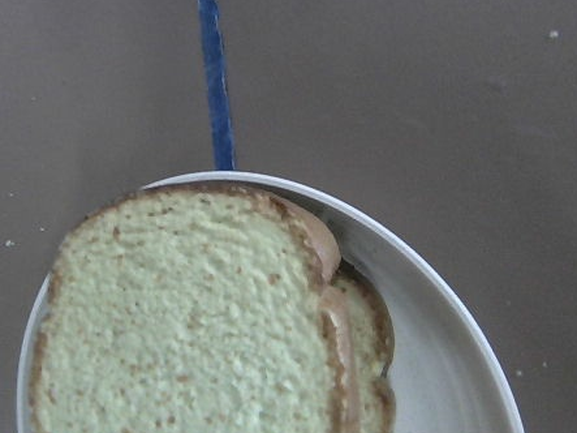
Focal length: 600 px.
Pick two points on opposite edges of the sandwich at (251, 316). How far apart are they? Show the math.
True size ≈ 12.4 cm
Endpoints: (44, 316), (387, 316)
Size in the image = 387 - 44 = 343 px
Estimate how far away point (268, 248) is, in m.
0.18
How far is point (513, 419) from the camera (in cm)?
19.3
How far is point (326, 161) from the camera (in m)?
0.24
